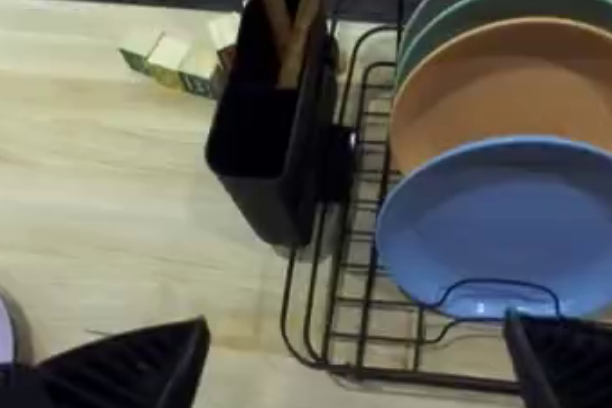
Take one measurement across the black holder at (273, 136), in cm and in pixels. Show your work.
Physical size ≈ 14.9 cm
Edge pixels: (257, 233), (318, 19)
Apparent size = sqrt((318 - 257)^2 + (233 - 19)^2) = 223 px
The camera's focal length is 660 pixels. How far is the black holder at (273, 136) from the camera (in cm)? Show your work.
Distance from the camera = focal length * physical size / apparent size = 660 * 14.9 / 223 = 44.1 cm
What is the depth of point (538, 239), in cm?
42.7
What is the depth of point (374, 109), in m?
0.564
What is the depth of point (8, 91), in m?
0.592
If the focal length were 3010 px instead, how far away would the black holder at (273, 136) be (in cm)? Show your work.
Distance from the camera = focal length * physical size / apparent size = 3010 * 14.9 / 223 = 201.1 cm
